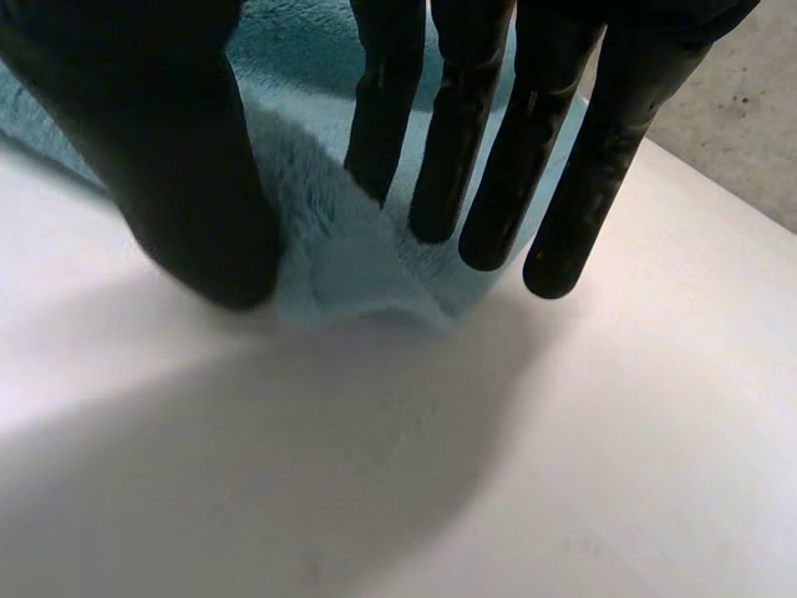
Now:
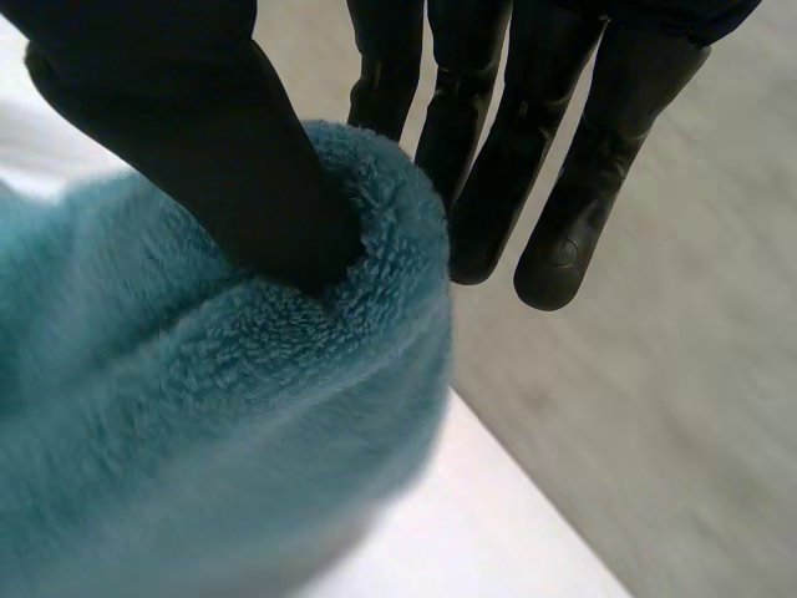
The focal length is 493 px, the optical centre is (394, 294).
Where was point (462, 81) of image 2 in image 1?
moved
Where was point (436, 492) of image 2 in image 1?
[639, 196]
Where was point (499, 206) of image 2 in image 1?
moved
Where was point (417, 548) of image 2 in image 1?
[633, 231]
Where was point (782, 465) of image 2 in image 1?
out of view
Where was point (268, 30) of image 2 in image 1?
out of view
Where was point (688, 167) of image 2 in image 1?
out of view
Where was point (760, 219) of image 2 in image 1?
out of view
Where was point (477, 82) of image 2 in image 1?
moved
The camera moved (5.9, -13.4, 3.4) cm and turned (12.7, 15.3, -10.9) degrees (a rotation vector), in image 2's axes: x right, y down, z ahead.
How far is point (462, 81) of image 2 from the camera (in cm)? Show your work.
In image 1: it moved, so can't triangulate
Depth ≈ 14.3 cm
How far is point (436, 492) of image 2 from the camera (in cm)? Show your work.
In image 1: (639, 196)
Lens distortion: small
Without the rotation = (639, 196) rotated by (-12.7, -15.3, 10.9) degrees = (492, 342)
Disparity in y = 342 − 492 = -150 px
Pixels from centre = 342 − 294 = 48 px
Depth = (focal length × move down − pixels from centre × move ahead) ÷ disparity = (493 × (-13.4) − 48 × 3.4) ÷ (-150) = (-6606.2 − 163.2) ÷ (-150) = -6769.4 ÷ (-150) = 45.1 cm
